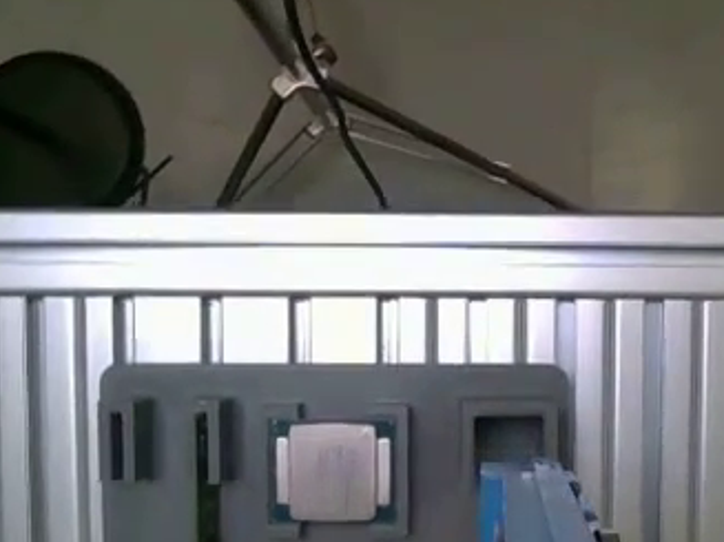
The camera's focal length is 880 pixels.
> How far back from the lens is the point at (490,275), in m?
0.40
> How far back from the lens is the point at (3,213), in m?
0.42
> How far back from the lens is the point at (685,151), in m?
1.21
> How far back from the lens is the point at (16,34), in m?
1.30
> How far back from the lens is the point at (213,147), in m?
1.25
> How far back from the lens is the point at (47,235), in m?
0.41
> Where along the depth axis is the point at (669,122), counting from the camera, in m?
1.22
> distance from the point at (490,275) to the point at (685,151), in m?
0.92
